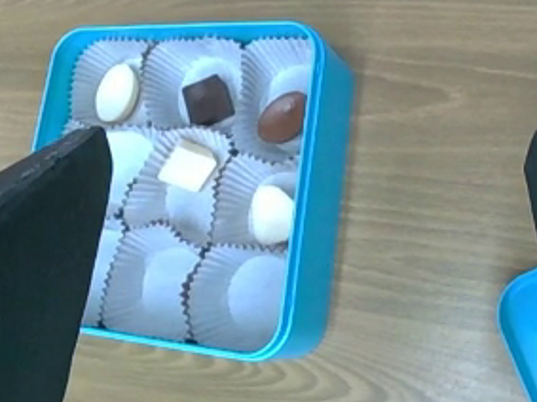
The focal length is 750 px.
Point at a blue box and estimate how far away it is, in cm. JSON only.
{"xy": [331, 93], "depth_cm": 41.9}
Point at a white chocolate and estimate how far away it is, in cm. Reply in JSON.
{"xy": [192, 164], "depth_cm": 45.7}
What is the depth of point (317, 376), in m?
0.418
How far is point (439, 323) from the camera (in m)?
0.400
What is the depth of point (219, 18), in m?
0.501
